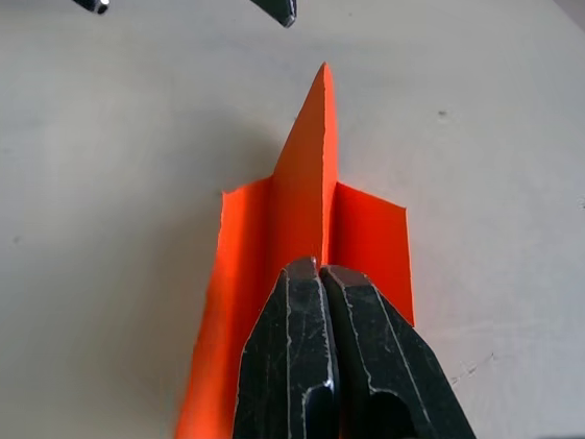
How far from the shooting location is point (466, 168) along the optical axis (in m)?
0.188

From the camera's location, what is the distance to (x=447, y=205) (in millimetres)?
175

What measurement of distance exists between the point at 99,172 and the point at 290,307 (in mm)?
122

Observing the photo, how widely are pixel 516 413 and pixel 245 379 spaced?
0.112 metres

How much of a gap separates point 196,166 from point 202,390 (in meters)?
0.090

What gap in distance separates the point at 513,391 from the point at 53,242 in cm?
16.5

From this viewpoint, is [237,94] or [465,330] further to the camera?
[237,94]

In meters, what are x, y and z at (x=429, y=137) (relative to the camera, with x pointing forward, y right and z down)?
(0.196, 0.065, -0.039)

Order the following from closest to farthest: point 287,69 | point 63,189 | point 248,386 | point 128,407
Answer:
1. point 248,386
2. point 128,407
3. point 63,189
4. point 287,69

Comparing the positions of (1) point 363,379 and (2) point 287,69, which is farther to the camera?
(2) point 287,69

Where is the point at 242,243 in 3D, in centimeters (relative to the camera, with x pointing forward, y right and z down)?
(14.4, -1.8, 0.8)

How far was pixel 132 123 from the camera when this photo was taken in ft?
0.583

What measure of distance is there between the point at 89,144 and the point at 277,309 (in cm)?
13.4

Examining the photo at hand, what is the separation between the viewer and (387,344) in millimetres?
66

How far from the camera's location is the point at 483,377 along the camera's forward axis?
13.6 centimetres

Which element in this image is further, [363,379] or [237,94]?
[237,94]

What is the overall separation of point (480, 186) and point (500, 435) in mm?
102

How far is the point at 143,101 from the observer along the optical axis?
186mm

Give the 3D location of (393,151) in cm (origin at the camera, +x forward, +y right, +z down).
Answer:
(18.7, 4.6, -3.1)

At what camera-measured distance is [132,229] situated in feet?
0.496

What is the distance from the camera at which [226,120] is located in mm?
187

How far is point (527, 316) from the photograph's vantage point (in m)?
0.150

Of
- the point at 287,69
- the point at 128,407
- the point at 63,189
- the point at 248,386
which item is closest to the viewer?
the point at 248,386
